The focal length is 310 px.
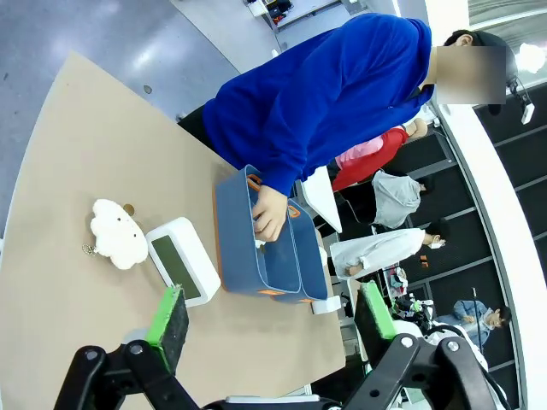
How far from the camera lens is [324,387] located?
195.4 cm

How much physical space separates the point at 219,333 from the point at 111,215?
0.307m

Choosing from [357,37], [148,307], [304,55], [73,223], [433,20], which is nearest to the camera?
[73,223]

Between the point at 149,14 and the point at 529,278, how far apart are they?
539.7cm

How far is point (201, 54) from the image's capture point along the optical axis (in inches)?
106.33

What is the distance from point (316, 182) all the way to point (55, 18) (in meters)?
1.791

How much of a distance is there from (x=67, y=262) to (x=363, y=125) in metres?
0.736

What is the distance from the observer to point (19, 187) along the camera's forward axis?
289 millimetres

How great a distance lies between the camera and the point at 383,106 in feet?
2.387

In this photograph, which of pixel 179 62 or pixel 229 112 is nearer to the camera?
pixel 229 112

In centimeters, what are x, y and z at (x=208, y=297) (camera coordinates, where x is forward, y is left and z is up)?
(45.5, 9.8, -13.5)

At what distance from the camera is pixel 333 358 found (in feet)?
3.394

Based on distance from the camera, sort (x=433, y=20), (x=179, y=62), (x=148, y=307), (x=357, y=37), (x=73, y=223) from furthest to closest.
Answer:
(x=433, y=20) → (x=179, y=62) → (x=357, y=37) → (x=148, y=307) → (x=73, y=223)

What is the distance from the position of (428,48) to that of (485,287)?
4.461m

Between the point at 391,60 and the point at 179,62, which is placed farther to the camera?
the point at 179,62

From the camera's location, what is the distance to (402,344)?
9.2 cm

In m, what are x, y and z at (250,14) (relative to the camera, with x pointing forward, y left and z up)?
(3.517, 0.292, 2.570)

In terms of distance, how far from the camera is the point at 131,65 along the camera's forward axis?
174.5 cm

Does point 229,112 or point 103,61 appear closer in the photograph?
point 229,112

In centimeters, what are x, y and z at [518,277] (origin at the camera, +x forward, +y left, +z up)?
(333.3, -346.2, -95.5)

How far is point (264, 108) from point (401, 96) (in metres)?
0.358

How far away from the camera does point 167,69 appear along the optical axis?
212.0 centimetres

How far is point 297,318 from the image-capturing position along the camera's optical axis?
34.25 inches
